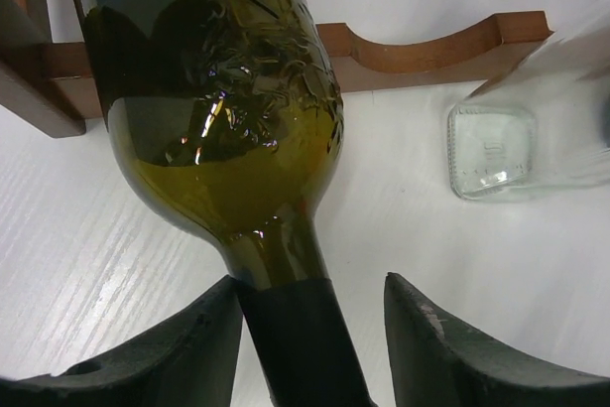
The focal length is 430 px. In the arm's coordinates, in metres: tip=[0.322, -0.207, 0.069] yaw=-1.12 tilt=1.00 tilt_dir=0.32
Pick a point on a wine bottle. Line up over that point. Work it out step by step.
Wine bottle: at (219, 93)
Spot straight below the gripper: (312, 285)
Offset right in the picture: about -0.032 m
Offset up in the picture: about 0.051 m
Picture right, in the arm's axes = (cos(yaw), sin(yaw)) = (cos(-1.12), sin(-1.12)) = (0.436, -0.900)
Picture up, in the arm's axes = (-sin(yaw), cos(yaw)) = (0.900, 0.436)
Move = offset right * picture right + offset up * picture up = -0.032 * (0.436, -0.900) + 0.051 * (0.900, 0.436) = (0.032, 0.051) m
Goal = tip + move = (0.322, -0.207) + (0.032, 0.051) = (0.354, -0.156) m
Distance to move = sqrt(0.032^2 + 0.051^2) = 0.060 m
Lined up before the move (within 0.02 m)? 0.060 >= 0.02, so no
